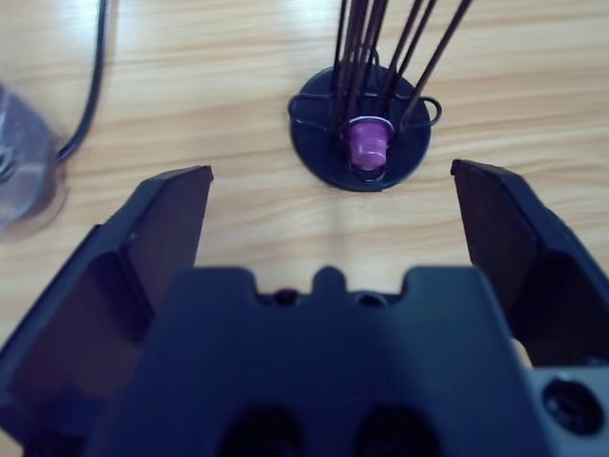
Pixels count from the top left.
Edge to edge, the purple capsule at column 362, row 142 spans 2.7 centimetres.
